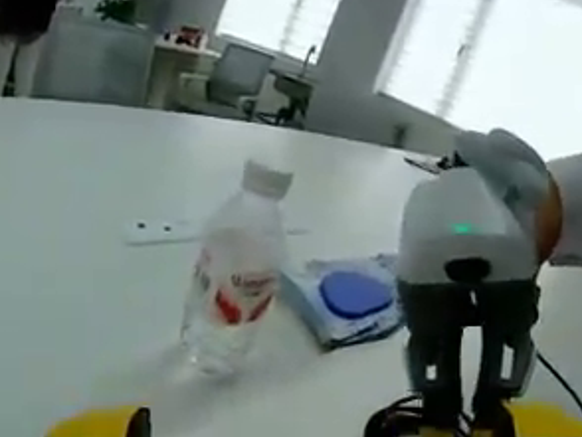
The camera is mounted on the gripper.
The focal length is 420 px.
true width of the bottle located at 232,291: 58 mm
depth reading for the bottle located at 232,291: 274 mm
